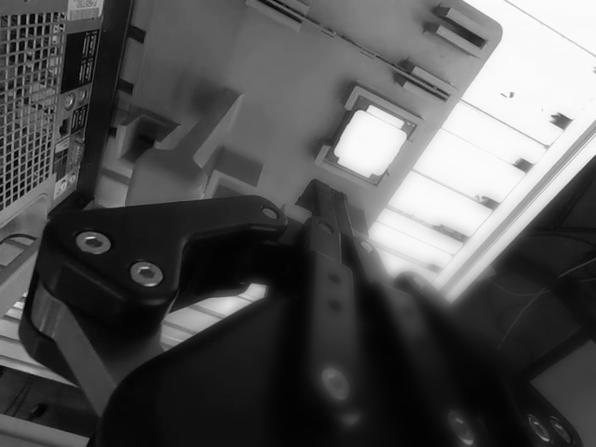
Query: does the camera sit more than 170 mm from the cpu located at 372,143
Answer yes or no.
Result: yes
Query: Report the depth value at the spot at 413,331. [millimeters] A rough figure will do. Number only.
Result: 85
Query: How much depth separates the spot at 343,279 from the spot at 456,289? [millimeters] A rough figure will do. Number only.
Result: 268
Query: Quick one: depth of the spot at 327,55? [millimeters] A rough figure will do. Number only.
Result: 252
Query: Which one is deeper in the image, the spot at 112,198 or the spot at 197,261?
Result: spot at 112,198
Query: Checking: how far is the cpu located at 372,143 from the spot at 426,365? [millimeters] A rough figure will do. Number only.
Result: 213
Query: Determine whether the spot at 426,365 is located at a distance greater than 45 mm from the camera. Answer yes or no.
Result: yes
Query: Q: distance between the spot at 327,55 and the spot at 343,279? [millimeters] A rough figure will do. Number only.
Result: 203
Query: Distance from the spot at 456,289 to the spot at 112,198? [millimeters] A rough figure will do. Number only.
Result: 336
